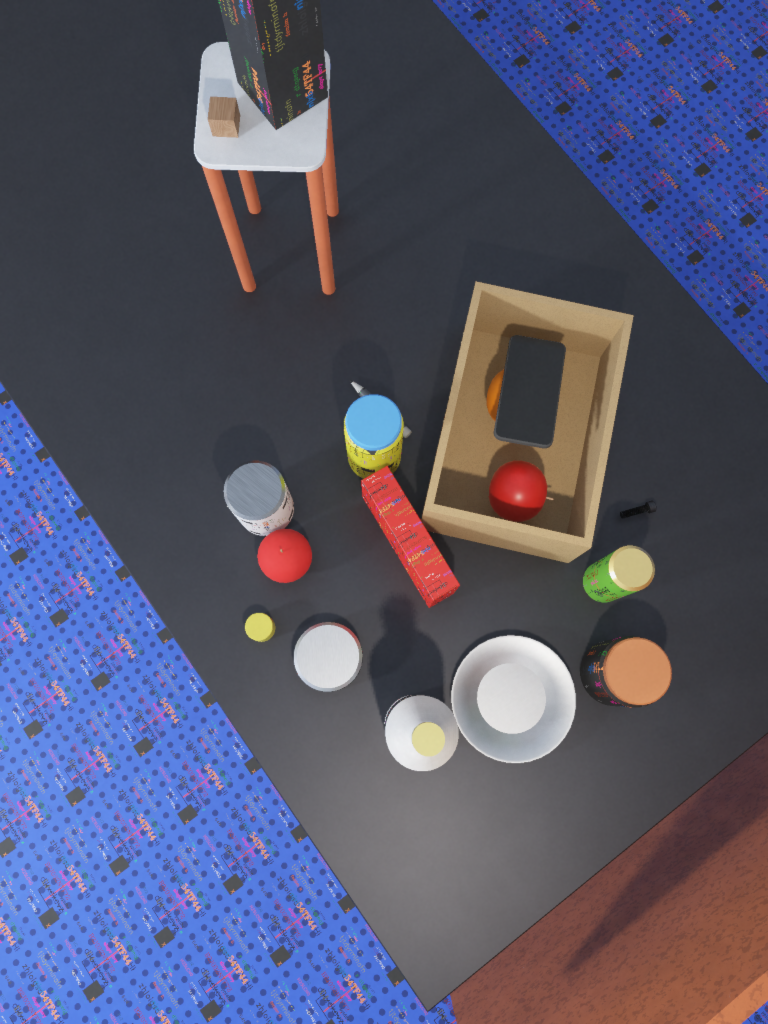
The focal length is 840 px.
**What's the range from the camera to the bottle at <421, 733> (meters)?**
0.759

**Out of the bolt at <640, 509> and the cube at <224, 117>, which is closer in?**
cube

**Which has the lower depth value, the spot at pixel <30, 1006> or the spot at pixel <532, 654>?**
spot at pixel <532, 654>

**i need the depth for the plate at <513, 699>
I need it in meters.**
1.056

